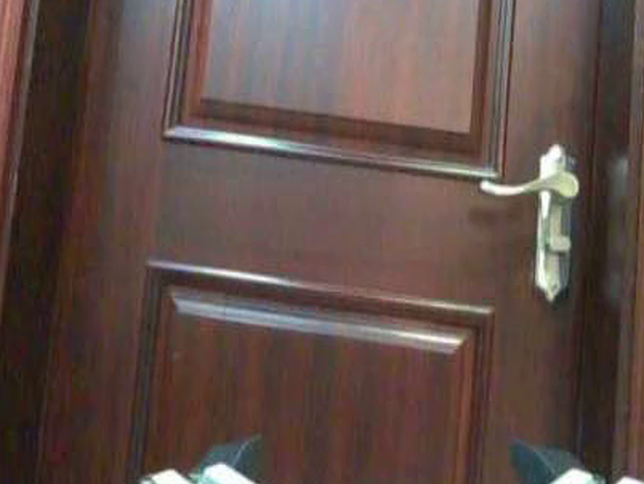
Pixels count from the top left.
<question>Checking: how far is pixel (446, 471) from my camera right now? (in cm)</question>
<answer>about 61.8 centimeters</answer>
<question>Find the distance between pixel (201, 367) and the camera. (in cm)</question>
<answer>about 65.7 centimeters</answer>
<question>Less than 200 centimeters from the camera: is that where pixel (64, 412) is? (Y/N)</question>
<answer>Y</answer>
